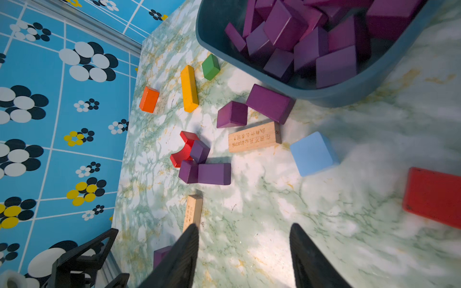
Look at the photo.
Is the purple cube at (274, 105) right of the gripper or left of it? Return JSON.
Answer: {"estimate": "right"}
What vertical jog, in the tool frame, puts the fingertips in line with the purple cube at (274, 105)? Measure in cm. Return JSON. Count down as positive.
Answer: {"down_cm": -3.9}
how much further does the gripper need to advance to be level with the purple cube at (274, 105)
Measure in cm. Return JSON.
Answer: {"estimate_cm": 12.2}
